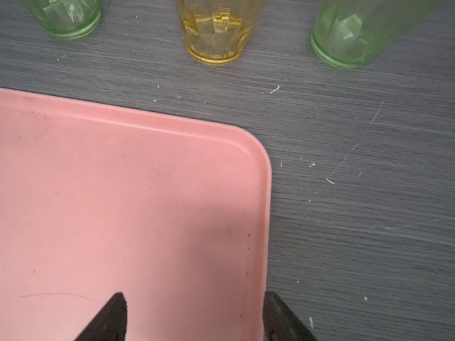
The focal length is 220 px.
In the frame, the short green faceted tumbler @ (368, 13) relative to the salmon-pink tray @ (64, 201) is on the right.
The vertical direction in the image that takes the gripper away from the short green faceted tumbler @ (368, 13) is down.
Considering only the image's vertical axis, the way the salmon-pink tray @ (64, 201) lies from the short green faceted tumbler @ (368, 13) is down.
